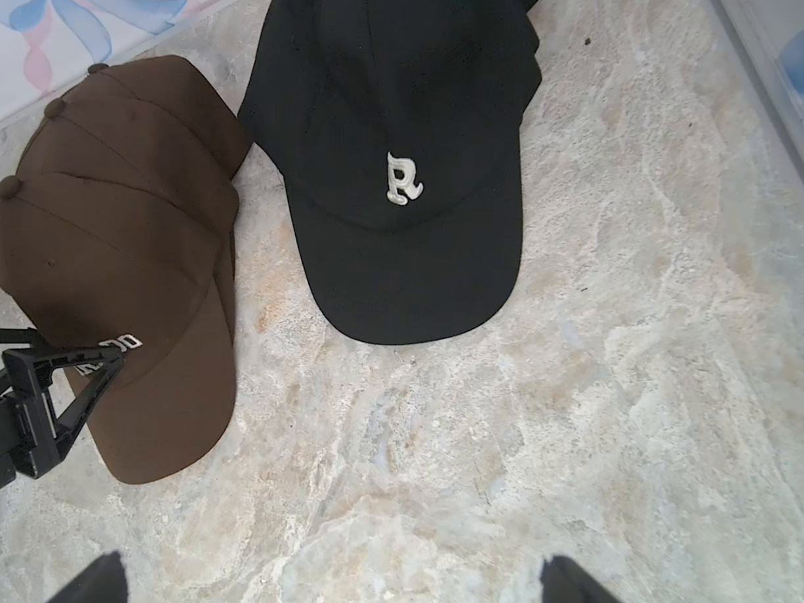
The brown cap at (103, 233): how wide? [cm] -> About 16.6 centimeters across.
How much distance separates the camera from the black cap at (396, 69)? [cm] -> Estimated at 24.5 centimeters.
